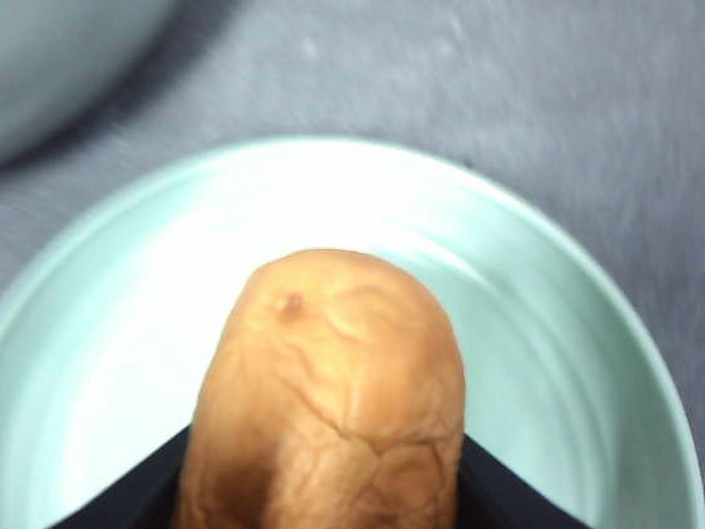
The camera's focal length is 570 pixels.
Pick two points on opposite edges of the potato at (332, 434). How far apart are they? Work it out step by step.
Real size ~ 4.6 cm
Opposite edges: (194, 422), (460, 447)
Size in pixels = sqrt((460 - 194)**2 + (447 - 422)**2) = 267 px
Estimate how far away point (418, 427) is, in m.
0.09
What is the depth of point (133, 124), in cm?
21.7
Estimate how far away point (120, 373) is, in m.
0.18
